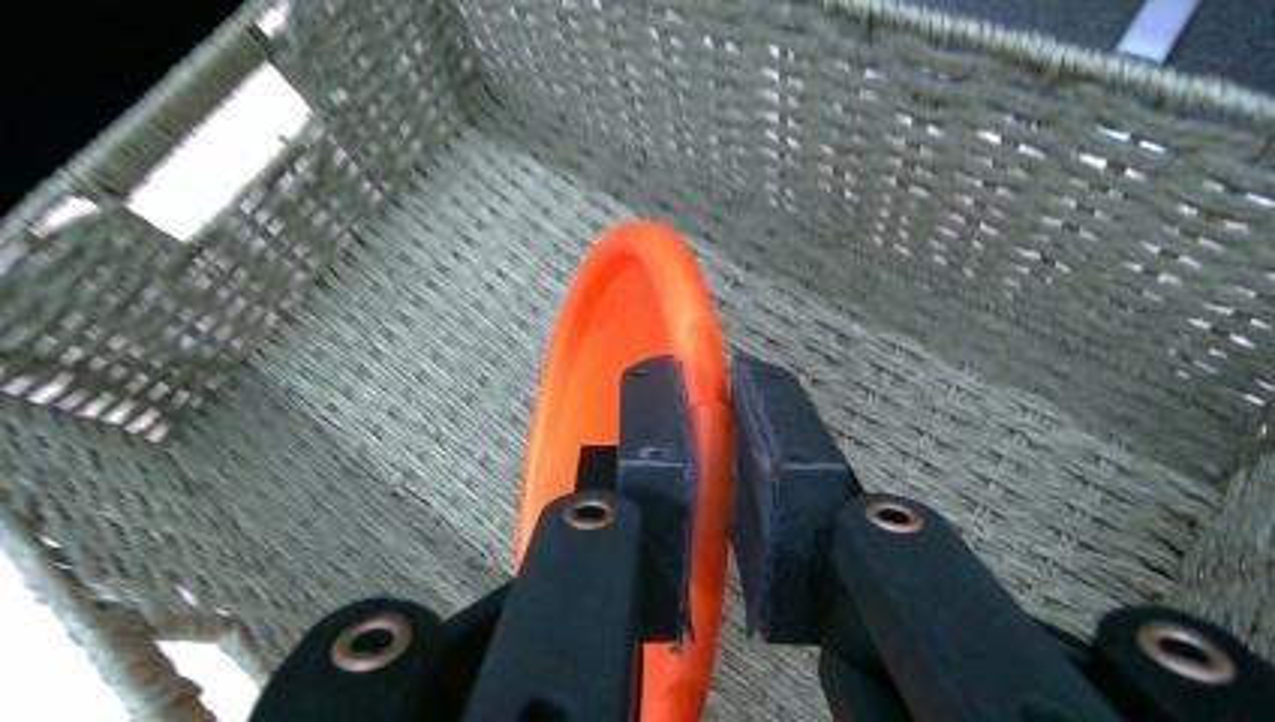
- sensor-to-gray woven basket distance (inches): 9.4
